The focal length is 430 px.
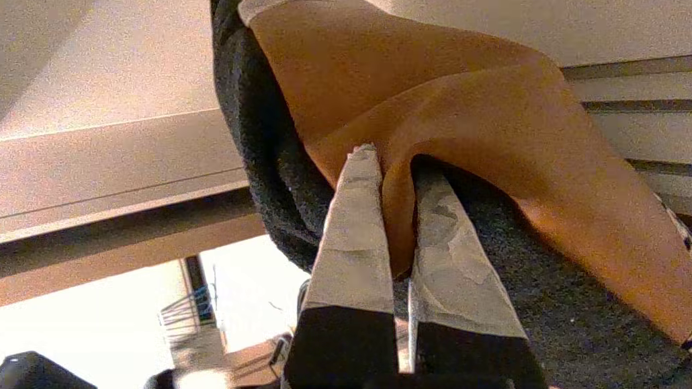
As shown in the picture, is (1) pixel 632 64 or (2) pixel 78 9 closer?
(1) pixel 632 64

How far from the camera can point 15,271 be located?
57.8 cm

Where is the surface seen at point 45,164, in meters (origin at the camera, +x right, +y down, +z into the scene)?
(-0.336, -0.033, 0.484)

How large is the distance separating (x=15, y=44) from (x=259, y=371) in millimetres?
1330

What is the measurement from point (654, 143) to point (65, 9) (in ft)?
1.88

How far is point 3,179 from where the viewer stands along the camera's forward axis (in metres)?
0.47

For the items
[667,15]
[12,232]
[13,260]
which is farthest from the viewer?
[13,260]

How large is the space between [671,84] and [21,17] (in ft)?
1.95

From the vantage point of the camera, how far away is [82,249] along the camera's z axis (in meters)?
0.62

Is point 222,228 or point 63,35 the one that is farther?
point 222,228

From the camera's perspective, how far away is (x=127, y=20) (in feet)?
1.64

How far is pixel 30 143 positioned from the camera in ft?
1.58

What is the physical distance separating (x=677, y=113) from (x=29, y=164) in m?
0.60

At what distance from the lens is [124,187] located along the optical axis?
51.1 cm

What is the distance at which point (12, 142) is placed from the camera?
47.8 cm

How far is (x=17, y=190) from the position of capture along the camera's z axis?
1.556 ft

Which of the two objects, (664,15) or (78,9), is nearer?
(664,15)

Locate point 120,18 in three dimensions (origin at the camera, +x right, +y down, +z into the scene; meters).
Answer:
(-0.260, -0.203, 0.497)

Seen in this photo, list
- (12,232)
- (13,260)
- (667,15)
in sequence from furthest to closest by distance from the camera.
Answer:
1. (13,260)
2. (12,232)
3. (667,15)

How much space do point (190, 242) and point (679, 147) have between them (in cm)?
61.7

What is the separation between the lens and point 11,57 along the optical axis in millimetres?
464

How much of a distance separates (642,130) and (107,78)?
0.54 metres

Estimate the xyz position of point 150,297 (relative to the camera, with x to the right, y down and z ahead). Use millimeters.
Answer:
(-1321, 695, 2954)
